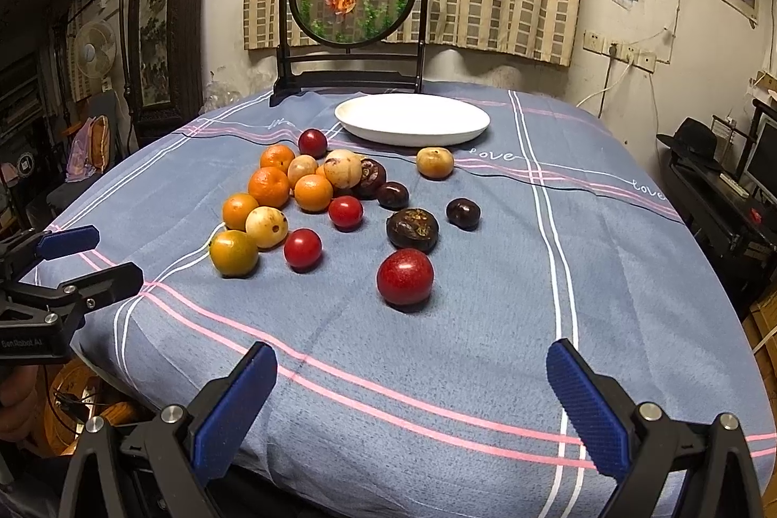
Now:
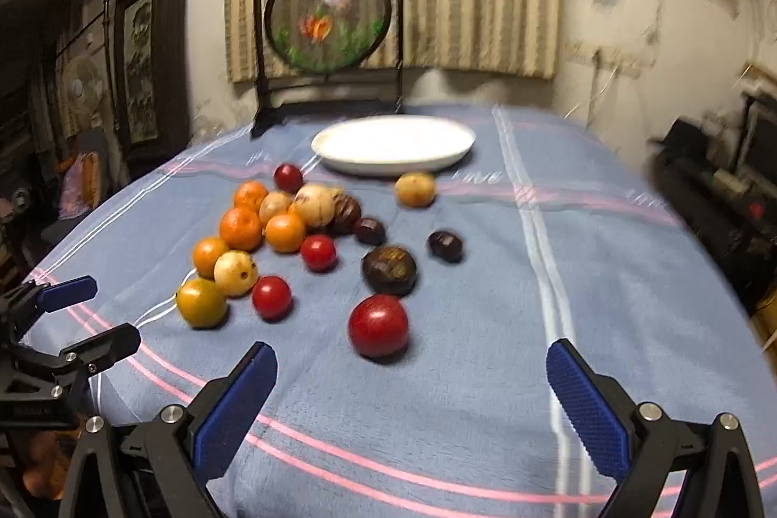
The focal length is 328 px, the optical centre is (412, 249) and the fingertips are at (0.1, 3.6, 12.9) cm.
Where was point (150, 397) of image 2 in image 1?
[181, 339]
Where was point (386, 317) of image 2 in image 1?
[414, 268]
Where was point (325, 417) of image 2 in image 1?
[358, 354]
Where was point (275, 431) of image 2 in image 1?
[311, 366]
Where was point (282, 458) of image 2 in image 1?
[317, 391]
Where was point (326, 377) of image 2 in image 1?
[357, 321]
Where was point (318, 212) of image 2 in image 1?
[347, 174]
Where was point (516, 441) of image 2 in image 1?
[526, 385]
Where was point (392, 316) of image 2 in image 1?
[420, 268]
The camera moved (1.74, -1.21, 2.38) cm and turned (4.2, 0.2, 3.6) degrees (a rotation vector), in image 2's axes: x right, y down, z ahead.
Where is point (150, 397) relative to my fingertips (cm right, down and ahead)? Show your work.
Match in image 1: (181, 339)
Lens distortion: too large to triangulate
Estimated depth ≈ 13.8 cm
Right of the camera ≈ -16.2 cm
Down from the camera ≈ 9.2 cm
From the fingertips = (right, down, depth) − fingertips = (-16.2, 9.2, 13.8) − (0.1, 3.6, 12.9) = (-16.3, 5.6, 0.9) cm
Between the fingers? no
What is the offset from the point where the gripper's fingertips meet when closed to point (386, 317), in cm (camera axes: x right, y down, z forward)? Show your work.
Match in image 1: (414, 268)
Lens distortion: small
With the camera's turn undone = (414, 268) rotated by (-4.2, -0.2, -3.6) degrees = (415, 292)
Shift in x = 415 − 386 = 29 px
Pixels from centre = 415 − 412 = 3 px
Depth = (focal length × move right − pixels from centre × move ahead) ÷ shift = (328 × 1.74 − 3 × 2.38) ÷ 29 = (570.72 − 7.14) ÷ 29 = 563.58 ÷ 29 = 19.4 cm
Right of the camera = (x − centre x) × depth ÷ focal length = (386 − 412) × 19.4 ÷ 328 = -1.5 cm
Down from the camera = (y − centre y) × depth ÷ focal length = (317 − 249) × 19.4 ÷ 328 = 4.0 cm
From the fingertips = (right, down, depth) − fingertips = (-1.5, 4.0, 19.4) − (0.1, 3.6, 12.9) = (-1.6, 0.4, 6.5) cm
Between the fingers? no
